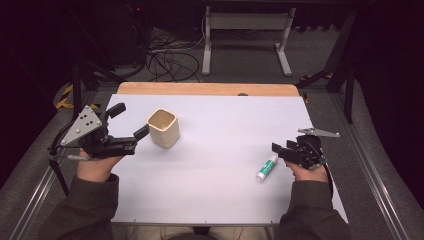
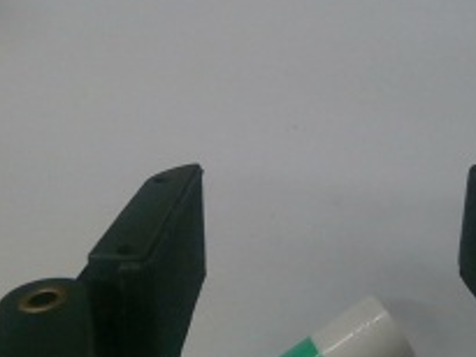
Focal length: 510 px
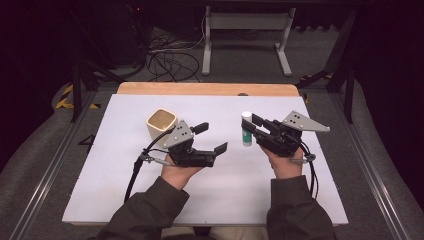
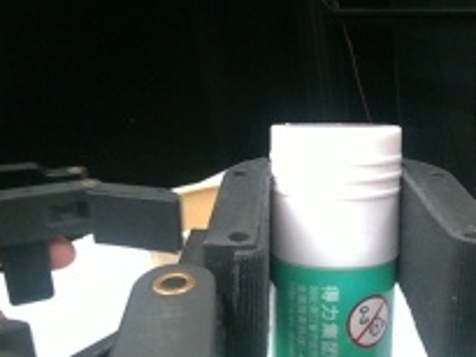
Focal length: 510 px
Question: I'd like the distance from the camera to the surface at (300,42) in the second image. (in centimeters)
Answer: 27.1

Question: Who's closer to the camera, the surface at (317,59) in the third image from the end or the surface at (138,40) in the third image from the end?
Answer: surface at (317,59) in the third image from the end

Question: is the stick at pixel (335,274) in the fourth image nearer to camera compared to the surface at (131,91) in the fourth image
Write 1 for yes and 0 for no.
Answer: 1

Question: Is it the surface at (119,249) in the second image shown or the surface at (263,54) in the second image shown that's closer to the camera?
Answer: surface at (119,249) in the second image shown

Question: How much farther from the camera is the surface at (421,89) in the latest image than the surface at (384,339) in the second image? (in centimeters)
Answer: 131.9

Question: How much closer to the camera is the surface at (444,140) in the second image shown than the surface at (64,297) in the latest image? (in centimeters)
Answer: 28.0

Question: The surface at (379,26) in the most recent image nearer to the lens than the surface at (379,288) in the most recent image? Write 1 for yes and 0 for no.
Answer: 0

